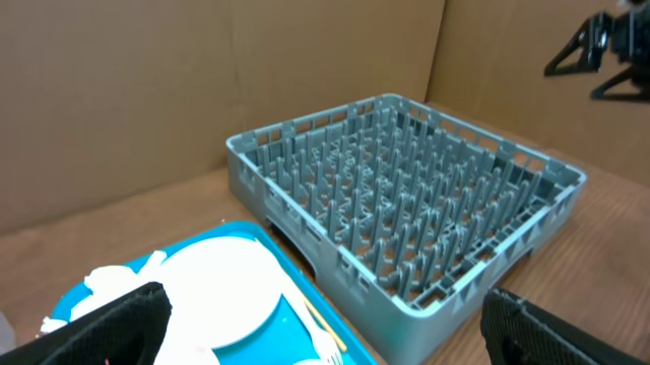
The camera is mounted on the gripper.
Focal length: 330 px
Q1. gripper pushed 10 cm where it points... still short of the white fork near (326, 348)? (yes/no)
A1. Yes.

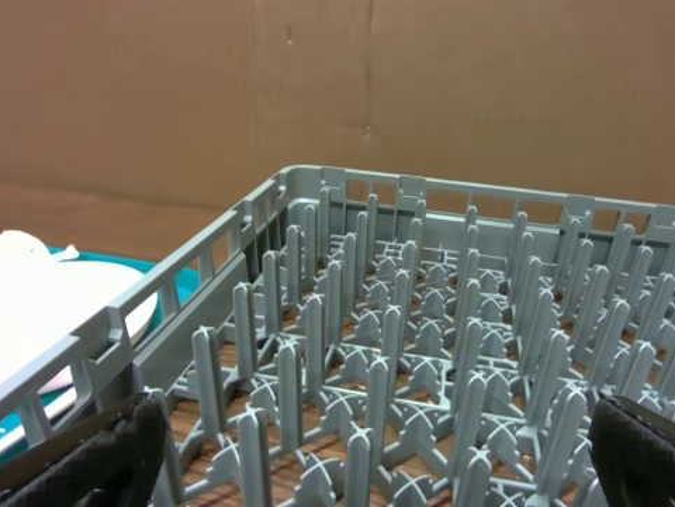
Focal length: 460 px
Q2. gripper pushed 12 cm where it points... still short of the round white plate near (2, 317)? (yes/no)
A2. Yes.

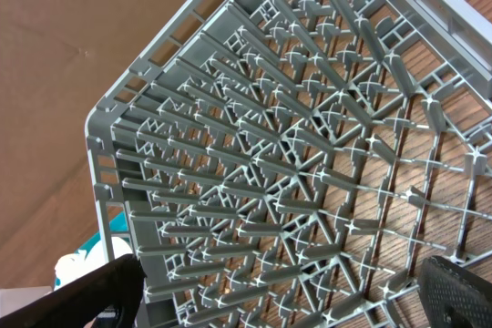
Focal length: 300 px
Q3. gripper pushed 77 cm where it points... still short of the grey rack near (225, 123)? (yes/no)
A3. No.

